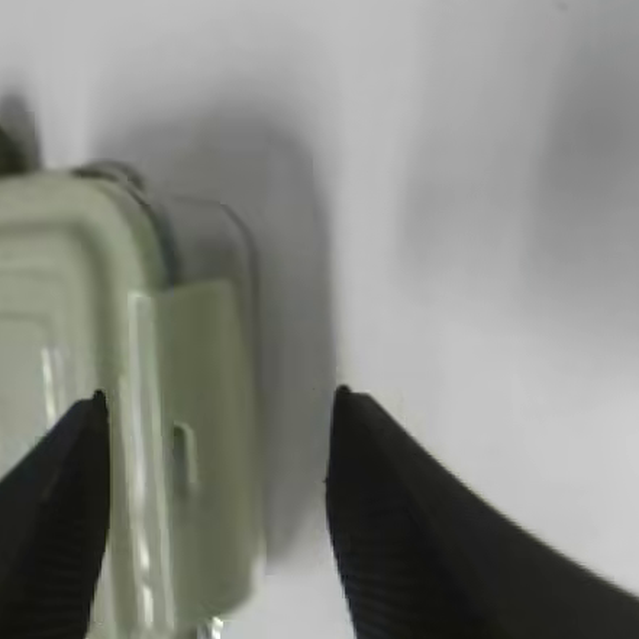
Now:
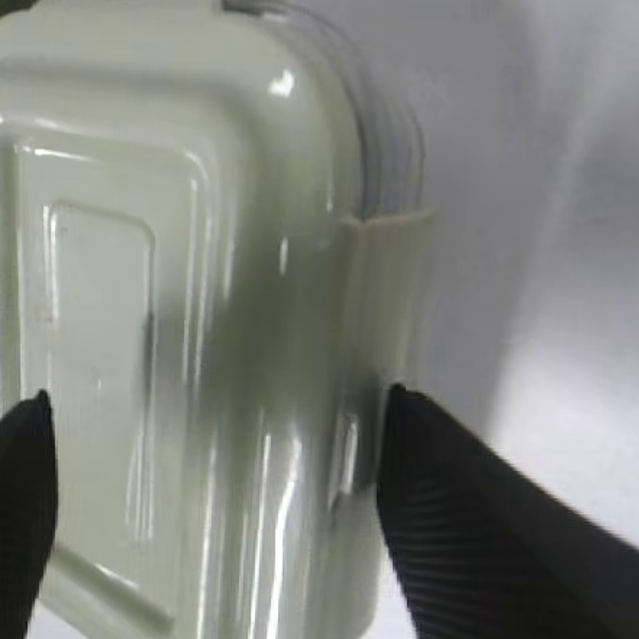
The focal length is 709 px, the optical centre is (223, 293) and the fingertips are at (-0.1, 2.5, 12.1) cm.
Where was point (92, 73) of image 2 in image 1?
[4, 227]
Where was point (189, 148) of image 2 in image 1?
[58, 264]
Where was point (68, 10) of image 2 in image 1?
out of view
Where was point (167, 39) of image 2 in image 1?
[42, 199]
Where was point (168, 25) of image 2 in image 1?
[43, 190]
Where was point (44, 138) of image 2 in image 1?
out of view
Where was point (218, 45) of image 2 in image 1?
[68, 198]
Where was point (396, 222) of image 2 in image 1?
[189, 291]
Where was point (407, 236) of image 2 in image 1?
[201, 301]
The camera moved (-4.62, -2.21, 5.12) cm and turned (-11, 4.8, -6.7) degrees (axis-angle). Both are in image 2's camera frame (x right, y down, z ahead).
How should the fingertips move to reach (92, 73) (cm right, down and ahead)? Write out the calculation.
Match in image 1: (4, 227)
Lens distortion: small
With the camera's turn undone = (4, 227) rotated by (11, -4.8, 6.7) degrees = (-55, 50)
Parallax in x = -55 - 92 = -147 px
Pixels from centre = -55 - 223 = -278 px
Depth = (focal length * move right - pixels from centre * move ahead) / parallax = (709 * (-4.62) - (-278) * 5.12) / (-147) = (-3275.58 - (-1423.36)) / (-147) = -1852.22 / (-147) = 12.6 cm
Right of the camera = (x - centre x) * depth / focal length = (92 - 223) * 12.6 / 709 = -2.3 cm
Down from the camera = (y - centre y) * depth / focal length = (73 - 293) * 12.6 / 709 = -3.9 cm
Offset = (right, down, depth) - fingertips = (-2.3, -3.9, 12.6) - (-0.1, 2.5, 12.1) = (-2.2, -6.4, 0.5) cm
Between the fingers? no
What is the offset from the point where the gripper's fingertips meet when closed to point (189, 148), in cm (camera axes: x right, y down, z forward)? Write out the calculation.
Match in image 1: (58, 264)
Lens distortion: small
With the camera's turn undone = (58, 264) rotated by (11, -4.8, 6.7) degrees = (1, 99)
Parallax in x = 1 - 189 = -188 px
Pixels from centre = 1 - 223 = -222 px
Depth = (focal length * move right - pixels from centre * move ahead) / parallax = (709 * (-4.62) - (-222) * 5.12) / (-188) = (-3275.58 - (-1136.64)) / (-188) = -2138.94 / (-188) = 11.4 cm
Right of the camera = (x - centre x) * depth / focal length = (189 - 223) * 11.4 / 709 = -0.5 cm
Down from the camera = (y - centre y) * depth / focal length = (148 - 293) * 11.4 / 709 = -2.3 cm
Offset = (right, down, depth) - fingertips = (-0.5, -2.3, 11.4) - (-0.1, 2.5, 12.1) = (-0.4, -4.8, -0.7) cm
Between the fingers? no
